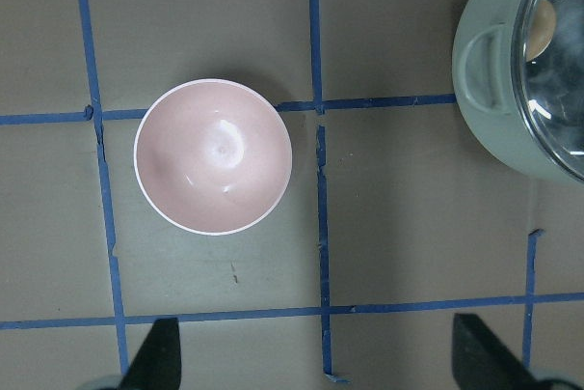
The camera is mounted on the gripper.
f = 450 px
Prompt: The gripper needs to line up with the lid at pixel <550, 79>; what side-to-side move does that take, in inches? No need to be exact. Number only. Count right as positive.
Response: 10

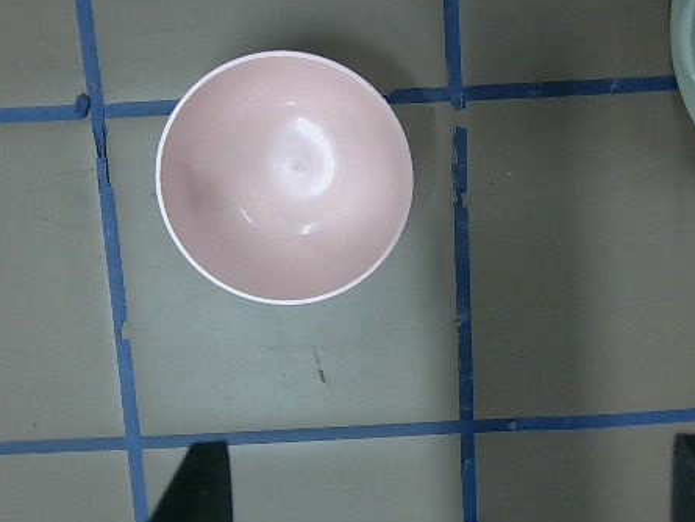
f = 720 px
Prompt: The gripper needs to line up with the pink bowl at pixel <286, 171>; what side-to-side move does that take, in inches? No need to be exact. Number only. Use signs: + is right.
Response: -3

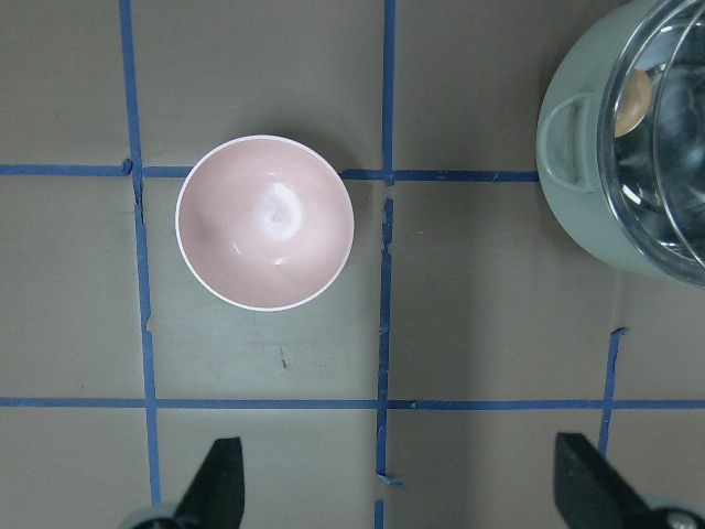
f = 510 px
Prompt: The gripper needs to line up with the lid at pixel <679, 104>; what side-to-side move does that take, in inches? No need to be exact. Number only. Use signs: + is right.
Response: 10

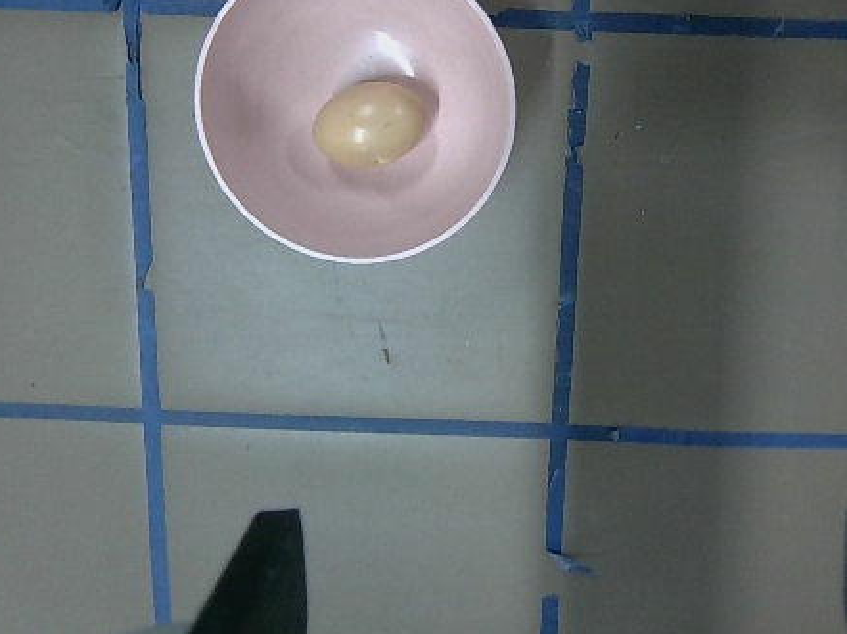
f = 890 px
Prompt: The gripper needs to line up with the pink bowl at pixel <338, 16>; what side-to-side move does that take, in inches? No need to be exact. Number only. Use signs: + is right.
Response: -4

